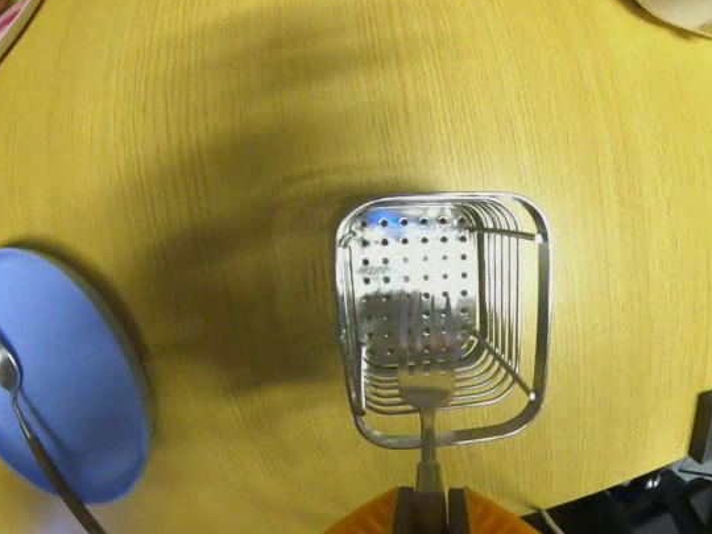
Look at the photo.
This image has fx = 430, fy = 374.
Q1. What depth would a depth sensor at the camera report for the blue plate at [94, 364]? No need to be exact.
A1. 25 cm

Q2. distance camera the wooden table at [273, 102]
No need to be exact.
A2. 25 cm

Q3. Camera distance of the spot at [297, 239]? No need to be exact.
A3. 26 cm

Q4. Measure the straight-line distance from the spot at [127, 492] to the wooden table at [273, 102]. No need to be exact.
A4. 31 cm

